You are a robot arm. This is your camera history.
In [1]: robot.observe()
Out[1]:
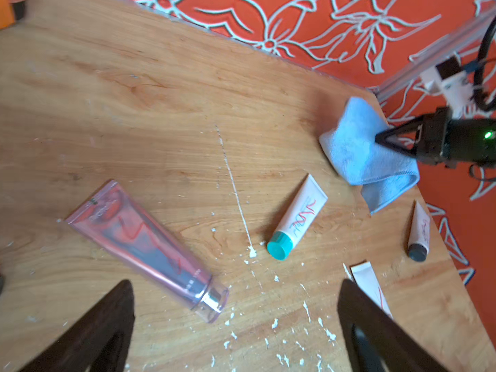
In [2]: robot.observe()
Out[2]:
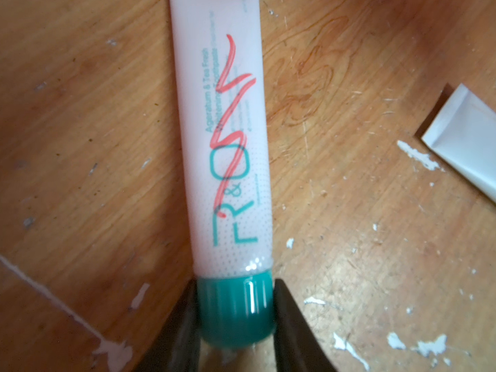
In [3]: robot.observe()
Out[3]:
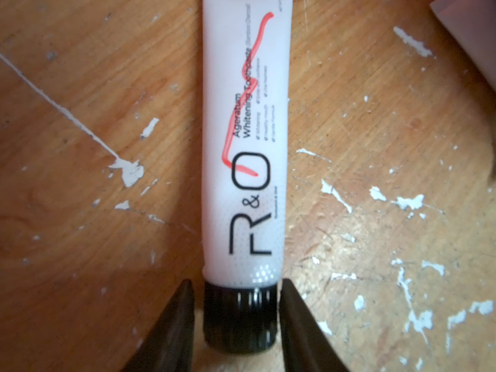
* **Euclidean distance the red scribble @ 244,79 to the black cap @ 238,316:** 8.4 cm
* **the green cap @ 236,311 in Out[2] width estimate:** 2.6 cm
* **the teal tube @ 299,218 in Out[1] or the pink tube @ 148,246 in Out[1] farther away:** the teal tube
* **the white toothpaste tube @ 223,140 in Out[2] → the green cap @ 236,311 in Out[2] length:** 5.8 cm
